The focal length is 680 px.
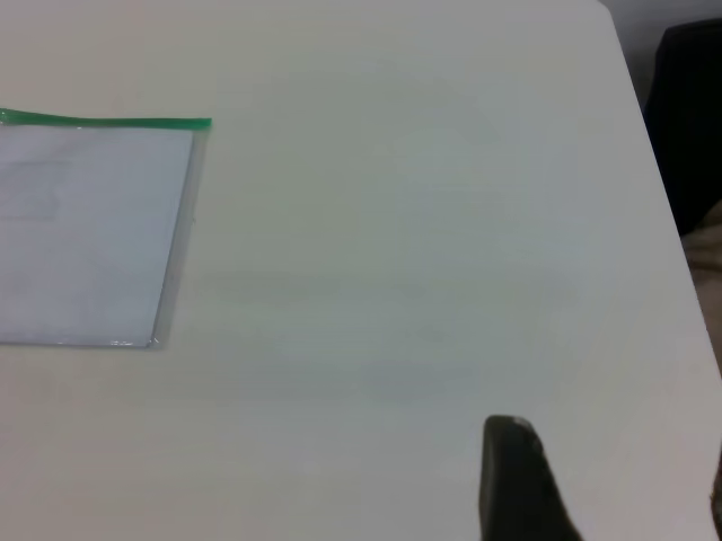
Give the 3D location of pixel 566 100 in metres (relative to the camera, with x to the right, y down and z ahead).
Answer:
(0.203, -0.168, 0.661)

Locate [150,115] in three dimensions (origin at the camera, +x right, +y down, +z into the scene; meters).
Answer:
(-0.191, -0.151, 0.646)

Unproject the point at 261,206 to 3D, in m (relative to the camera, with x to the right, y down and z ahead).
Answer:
(-0.081, -0.060, 0.590)

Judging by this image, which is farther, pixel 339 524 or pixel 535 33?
pixel 535 33

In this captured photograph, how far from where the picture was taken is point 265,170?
612 millimetres

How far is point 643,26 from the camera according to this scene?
0.890m

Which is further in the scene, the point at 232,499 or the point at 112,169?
the point at 112,169

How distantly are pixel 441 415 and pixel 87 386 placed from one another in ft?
0.849

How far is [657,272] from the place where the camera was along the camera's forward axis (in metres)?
0.558

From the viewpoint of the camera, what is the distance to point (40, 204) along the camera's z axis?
585 mm

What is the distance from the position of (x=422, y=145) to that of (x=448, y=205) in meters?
0.072

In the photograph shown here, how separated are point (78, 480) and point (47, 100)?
372 millimetres

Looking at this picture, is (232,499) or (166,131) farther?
(166,131)

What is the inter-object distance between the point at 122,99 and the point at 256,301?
10.36 inches

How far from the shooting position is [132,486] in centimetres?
46.9

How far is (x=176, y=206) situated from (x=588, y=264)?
34.5 centimetres

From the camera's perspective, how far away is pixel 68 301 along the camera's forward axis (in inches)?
21.10

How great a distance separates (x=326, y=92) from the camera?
0.665 meters

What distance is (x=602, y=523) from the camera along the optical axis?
0.459 metres

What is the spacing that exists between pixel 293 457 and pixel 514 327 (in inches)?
7.67

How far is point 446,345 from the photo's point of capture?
1.722 ft
